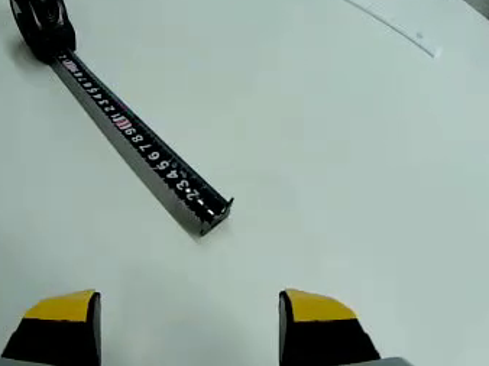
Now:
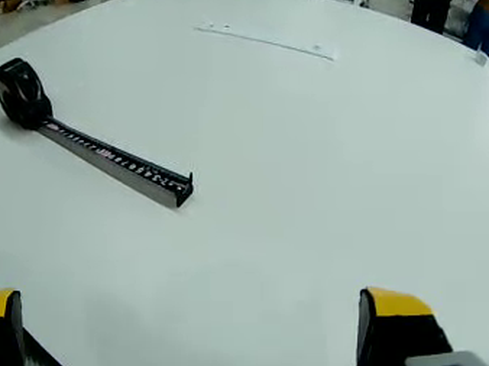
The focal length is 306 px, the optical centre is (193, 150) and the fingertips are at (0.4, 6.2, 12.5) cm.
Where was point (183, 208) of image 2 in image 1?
[207, 238]
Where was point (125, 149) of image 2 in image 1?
[150, 125]
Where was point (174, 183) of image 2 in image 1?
[205, 201]
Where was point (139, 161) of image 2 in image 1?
[166, 150]
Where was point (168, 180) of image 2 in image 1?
[198, 194]
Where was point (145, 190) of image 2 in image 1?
[163, 196]
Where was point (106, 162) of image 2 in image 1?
[120, 138]
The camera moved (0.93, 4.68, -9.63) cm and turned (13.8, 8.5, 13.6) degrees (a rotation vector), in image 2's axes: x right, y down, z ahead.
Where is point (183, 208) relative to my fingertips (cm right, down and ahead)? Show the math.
Match in image 1: (207, 238)
Lens distortion: small
With the camera's turn undone = (207, 238) rotated by (-13.8, -8.5, -13.6) degrees = (193, 324)
Parallax in y = 324 - 208 = 116 px
Pixels from centre = 324 - 150 = 174 px
Depth = (focal length · move down - pixels from centre · move ahead) / parallax = (306 · 4.68 - 174 · (-9.63)) / 116 = (1432.08 - (-1675.62)) / 116 = 3107.7 / 116 = 26.8 cm
Right of the camera = (x - centre x) · depth / focal length = (183 - 193) · 26.8 / 306 = -0.9 cm
Down from the camera = (y - centre y) · depth / focal length = (208 - 150) · 26.8 / 306 = 5.1 cm
Offset = (right, down, depth) - fingertips = (-0.9, 5.1, 26.8) - (0.4, 6.2, 12.5) = (-1.3, -1.1, 14.3) cm
Between the fingers? no
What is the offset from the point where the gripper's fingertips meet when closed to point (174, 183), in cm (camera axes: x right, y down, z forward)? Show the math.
Match in image 1: (205, 201)
Lens distortion: small
With the camera's turn undone = (205, 201) rotated by (-13.8, -8.5, -13.6) degrees = (181, 282)
Parallax in y = 282 - 183 = 99 px
Pixels from centre = 282 - 150 = 132 px
Depth = (focal length · move down - pixels from centre · move ahead) / parallax = (306 · 4.68 - 132 · (-9.63)) / 99 = (1432.08 - (-1271.16)) / 99 = 2703.24 / 99 = 27.3 cm
Right of the camera = (x - centre x) · depth / focal length = (174 - 193) · 27.3 / 306 = -1.7 cm
Down from the camera = (y - centre y) · depth / focal length = (183 - 150) · 27.3 / 306 = 2.9 cm
Offset = (right, down, depth) - fingertips = (-1.7, 2.9, 27.3) - (0.4, 6.2, 12.5) = (-2.1, -3.3, 14.8) cm
Between the fingers? no
